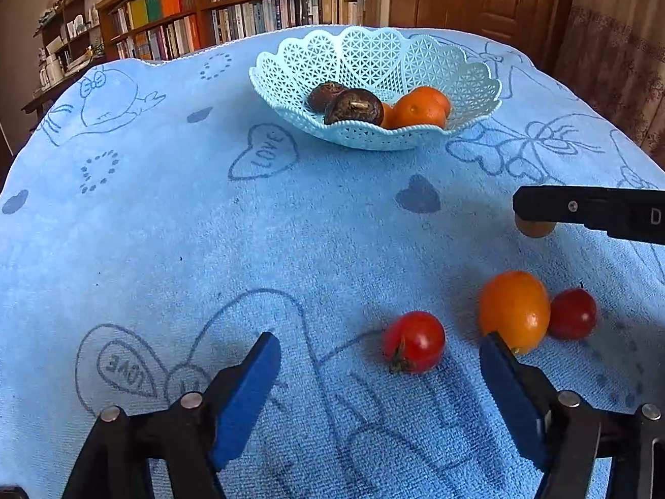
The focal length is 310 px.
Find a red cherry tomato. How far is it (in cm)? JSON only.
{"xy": [413, 343], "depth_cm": 12.1}
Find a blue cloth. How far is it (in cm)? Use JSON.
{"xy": [165, 223], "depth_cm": 17.9}
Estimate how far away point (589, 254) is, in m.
0.185
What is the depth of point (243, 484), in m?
0.093
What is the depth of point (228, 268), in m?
0.162
